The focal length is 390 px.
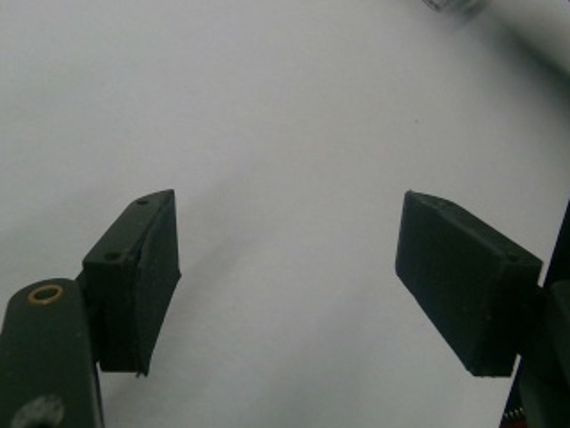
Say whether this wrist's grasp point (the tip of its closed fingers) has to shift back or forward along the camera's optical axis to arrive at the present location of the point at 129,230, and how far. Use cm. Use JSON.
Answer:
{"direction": "back", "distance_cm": 3.2}

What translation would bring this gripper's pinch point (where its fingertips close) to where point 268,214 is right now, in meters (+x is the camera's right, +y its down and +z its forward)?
(-0.007, -0.002, 0.060)

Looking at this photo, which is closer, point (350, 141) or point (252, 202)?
point (252, 202)

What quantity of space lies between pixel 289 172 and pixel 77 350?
0.14 m

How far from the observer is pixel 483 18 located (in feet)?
1.16

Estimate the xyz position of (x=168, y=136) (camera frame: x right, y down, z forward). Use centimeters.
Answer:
(-5.2, -3.4, 16.7)

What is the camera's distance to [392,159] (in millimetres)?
224

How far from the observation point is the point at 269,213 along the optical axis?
173 mm

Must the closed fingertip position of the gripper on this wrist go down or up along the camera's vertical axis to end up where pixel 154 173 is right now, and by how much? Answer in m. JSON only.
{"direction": "up", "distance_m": 0.019}

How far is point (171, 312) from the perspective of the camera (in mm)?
137

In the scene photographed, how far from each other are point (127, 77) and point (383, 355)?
167 millimetres

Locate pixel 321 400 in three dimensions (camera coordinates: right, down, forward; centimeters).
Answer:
(1.3, 7.1, 14.8)

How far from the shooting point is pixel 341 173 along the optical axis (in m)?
0.20

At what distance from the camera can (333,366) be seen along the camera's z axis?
0.16 meters

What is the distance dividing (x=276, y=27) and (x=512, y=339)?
209 mm

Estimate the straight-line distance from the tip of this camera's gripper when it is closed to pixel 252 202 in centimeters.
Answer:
6.1

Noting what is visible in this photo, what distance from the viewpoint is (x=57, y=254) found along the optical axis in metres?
0.13

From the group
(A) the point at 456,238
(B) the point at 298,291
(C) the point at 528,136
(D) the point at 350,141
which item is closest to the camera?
(A) the point at 456,238

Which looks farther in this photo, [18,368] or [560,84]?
[560,84]

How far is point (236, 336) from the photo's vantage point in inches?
5.66

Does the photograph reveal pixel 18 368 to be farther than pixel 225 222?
No

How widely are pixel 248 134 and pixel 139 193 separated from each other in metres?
0.06

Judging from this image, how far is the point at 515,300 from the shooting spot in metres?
0.08

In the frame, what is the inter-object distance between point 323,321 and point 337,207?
5.7 centimetres

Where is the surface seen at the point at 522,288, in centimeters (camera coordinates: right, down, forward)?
(4.4, 1.4, 7.6)

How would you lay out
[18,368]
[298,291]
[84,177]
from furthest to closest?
[298,291], [84,177], [18,368]

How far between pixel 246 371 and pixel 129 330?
0.08 m
